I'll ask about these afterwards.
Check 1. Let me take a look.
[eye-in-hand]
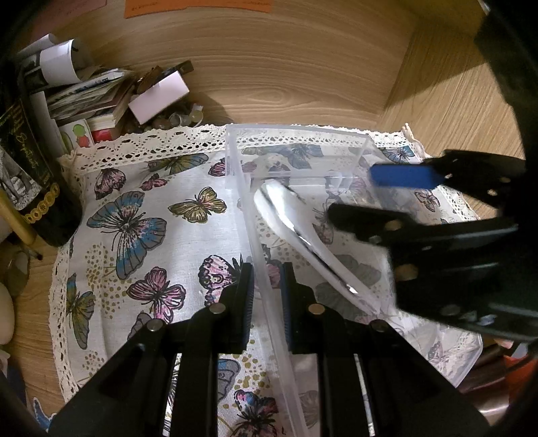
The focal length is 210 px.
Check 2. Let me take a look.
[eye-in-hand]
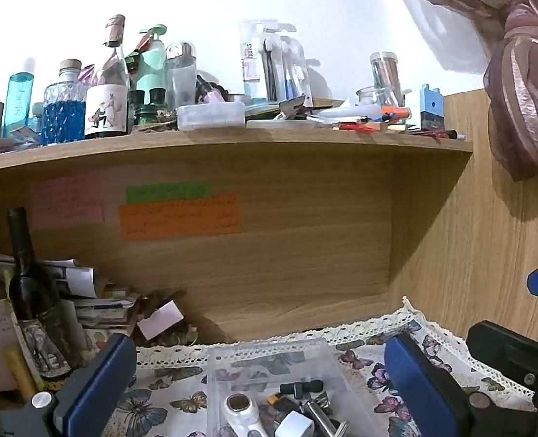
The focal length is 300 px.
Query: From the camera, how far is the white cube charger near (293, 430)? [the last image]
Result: 10.4 in
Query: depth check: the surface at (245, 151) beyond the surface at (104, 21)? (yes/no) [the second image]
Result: no
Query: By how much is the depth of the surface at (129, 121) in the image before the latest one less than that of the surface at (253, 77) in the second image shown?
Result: 10.4 in
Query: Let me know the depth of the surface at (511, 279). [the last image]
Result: 12.3 in
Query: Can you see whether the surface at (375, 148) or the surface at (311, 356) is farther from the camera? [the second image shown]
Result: the surface at (311, 356)
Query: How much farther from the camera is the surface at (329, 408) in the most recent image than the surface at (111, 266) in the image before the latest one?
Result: 7.2 in
